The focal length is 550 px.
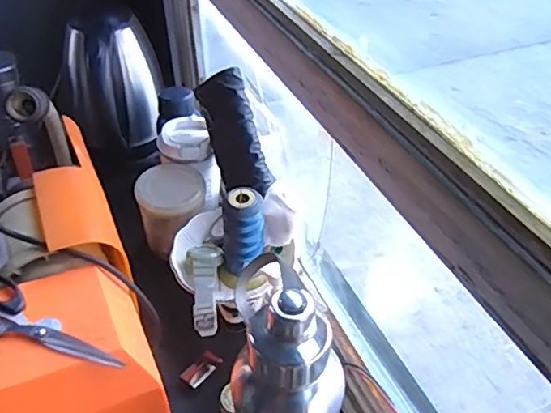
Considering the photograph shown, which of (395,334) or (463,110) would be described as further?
(463,110)

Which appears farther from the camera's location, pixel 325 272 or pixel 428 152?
pixel 325 272

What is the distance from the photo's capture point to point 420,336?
1668 millimetres

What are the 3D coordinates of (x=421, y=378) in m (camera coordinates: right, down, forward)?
(0.420, 0.494, 1.576)

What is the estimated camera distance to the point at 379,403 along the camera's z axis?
531 mm

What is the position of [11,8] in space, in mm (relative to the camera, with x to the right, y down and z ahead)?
(-505, -379, 1059)

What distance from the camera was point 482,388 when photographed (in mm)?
1398

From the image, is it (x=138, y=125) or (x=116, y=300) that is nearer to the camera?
(x=116, y=300)

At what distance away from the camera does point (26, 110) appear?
0.595m

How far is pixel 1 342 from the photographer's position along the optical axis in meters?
0.441

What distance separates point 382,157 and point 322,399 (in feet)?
0.573

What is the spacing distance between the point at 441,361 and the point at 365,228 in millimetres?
464

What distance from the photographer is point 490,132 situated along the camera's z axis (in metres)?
2.179

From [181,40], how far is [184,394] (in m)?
0.493

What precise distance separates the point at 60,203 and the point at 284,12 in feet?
0.942

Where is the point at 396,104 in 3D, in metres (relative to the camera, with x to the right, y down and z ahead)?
(0.080, -0.067, 0.361)

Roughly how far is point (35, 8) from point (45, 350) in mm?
853

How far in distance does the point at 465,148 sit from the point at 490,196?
0.118ft

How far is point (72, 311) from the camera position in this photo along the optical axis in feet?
1.533

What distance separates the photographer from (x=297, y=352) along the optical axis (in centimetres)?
35.3

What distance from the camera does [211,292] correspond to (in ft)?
1.911

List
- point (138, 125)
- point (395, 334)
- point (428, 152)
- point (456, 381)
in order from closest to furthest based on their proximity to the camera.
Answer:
point (428, 152)
point (138, 125)
point (456, 381)
point (395, 334)

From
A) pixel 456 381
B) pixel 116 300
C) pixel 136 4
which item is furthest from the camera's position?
pixel 456 381
